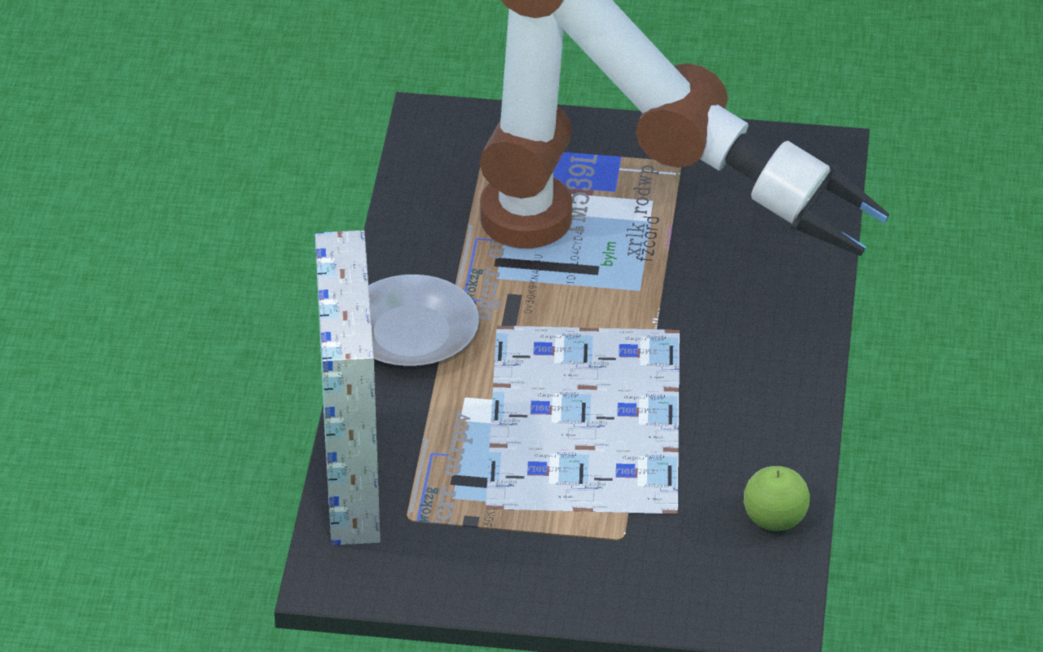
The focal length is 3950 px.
**how wide is the box, more than 0.04 m?**
Yes

**Measure the width of the sheet of paper from the image. In metres, please.**
Approximately 0.21 m

**How long is the box at its longest point in metres?**
Approximately 0.34 m

**distance from the box at column 348, row 387 to the sheet of paper at column 584, row 420 in metres?**
Approximately 0.39 m

**depth of the plate
In metres, please.**
Approximately 4.54 m

